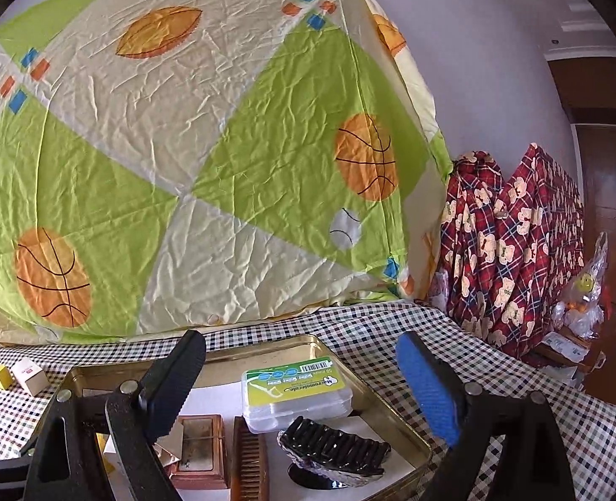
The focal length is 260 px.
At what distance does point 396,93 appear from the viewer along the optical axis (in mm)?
464

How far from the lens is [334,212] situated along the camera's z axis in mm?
420

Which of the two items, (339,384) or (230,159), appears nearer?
(339,384)

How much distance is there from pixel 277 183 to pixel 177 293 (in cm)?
21.7

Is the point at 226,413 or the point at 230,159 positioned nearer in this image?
the point at 226,413

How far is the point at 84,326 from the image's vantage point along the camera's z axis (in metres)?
0.271

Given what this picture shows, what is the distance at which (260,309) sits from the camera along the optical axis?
388 millimetres

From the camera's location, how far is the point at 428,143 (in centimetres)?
52.6

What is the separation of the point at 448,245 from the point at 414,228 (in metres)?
0.106

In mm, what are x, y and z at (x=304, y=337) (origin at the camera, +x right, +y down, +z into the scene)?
(-3, 95, 273)

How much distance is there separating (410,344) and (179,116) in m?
0.379

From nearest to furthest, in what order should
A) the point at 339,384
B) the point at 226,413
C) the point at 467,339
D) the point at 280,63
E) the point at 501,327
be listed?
the point at 339,384 → the point at 226,413 → the point at 467,339 → the point at 280,63 → the point at 501,327

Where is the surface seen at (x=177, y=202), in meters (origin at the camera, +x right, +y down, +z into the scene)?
(-0.177, -0.066, 0.317)

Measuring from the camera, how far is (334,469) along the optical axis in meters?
0.114

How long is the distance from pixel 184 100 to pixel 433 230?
1.891 feet

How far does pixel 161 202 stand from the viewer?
1.008ft

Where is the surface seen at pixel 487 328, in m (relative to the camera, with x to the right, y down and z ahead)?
(0.435, 0.182, 0.493)

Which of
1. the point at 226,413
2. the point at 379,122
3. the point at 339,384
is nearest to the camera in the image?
the point at 339,384

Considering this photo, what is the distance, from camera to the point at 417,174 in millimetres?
522

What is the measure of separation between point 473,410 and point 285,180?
0.368m

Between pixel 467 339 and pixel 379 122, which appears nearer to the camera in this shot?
pixel 467 339

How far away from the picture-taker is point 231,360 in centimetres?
24.7

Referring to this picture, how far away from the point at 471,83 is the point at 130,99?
0.866 metres
